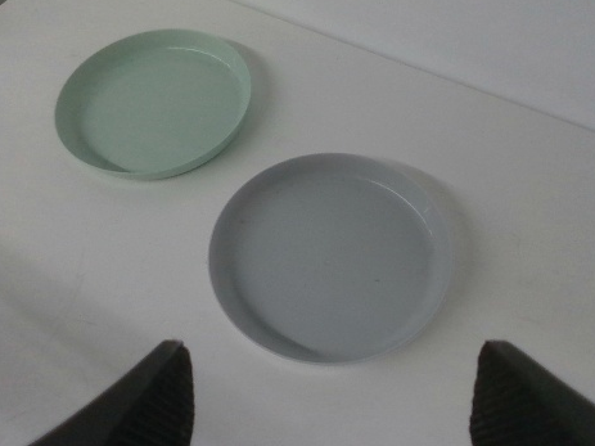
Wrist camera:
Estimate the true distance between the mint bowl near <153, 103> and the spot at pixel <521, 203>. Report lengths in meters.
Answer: 0.347 m
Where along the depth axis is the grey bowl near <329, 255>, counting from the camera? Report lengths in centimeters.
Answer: 45.1 cm
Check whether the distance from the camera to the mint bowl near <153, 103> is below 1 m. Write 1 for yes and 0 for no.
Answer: 1
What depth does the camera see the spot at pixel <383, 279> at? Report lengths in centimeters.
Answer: 43.4 cm
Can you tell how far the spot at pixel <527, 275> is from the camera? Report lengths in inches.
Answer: 16.9 in
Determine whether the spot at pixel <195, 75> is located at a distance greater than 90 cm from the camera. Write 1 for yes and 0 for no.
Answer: 0
